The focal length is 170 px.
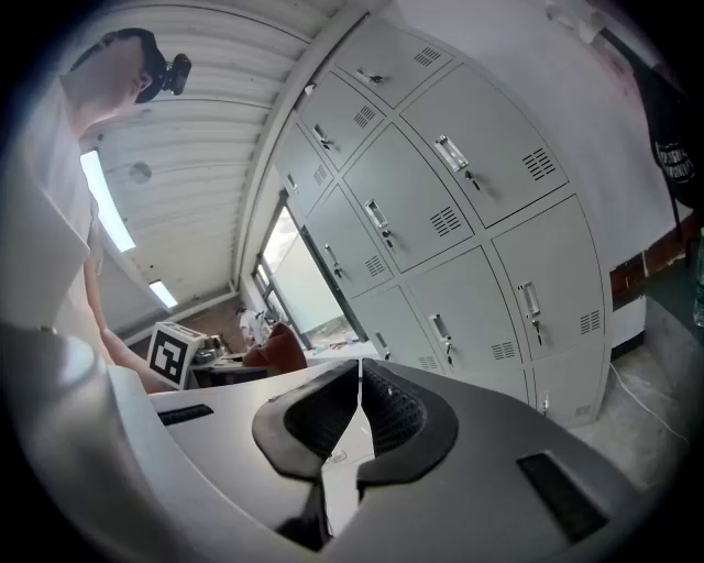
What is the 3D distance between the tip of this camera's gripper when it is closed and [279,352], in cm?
11.5

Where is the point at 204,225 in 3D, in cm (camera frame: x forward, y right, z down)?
(166.7, -196.5, -71.9)

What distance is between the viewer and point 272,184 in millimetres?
1509

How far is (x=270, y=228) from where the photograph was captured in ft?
6.975

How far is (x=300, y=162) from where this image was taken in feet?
2.096

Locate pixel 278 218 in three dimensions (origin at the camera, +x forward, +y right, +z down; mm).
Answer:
(1938, -973, -801)

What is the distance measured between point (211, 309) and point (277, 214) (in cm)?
240.8

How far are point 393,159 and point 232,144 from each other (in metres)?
1.708

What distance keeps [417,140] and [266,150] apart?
1.316m

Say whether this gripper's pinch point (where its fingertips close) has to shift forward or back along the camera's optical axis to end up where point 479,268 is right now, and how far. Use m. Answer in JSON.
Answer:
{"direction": "forward", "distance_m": 0.268}

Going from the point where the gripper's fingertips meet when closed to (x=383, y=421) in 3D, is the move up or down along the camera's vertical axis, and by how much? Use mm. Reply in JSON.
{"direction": "down", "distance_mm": 25}

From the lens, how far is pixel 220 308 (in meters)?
2.775

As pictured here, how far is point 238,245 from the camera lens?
7.338 feet

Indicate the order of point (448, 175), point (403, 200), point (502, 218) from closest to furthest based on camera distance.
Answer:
1. point (502, 218)
2. point (448, 175)
3. point (403, 200)

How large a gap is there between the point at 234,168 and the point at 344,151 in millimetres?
1672

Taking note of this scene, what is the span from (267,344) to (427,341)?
0.521 meters

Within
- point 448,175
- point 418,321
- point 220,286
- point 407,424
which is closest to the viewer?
point 407,424

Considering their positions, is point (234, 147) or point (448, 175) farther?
point (234, 147)

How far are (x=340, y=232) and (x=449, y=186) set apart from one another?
40.3cm

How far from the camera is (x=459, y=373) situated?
49.2 cm

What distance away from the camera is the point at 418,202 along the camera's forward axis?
421 mm

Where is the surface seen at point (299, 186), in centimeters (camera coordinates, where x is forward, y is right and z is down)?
(68.8, -25.6, -43.8)

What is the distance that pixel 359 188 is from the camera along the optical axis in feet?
1.697

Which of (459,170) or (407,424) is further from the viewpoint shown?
(459,170)

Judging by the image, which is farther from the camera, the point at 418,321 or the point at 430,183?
the point at 418,321

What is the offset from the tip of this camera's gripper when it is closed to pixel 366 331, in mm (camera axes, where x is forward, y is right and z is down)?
(599, 57, 166)

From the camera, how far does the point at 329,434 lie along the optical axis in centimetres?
7.2
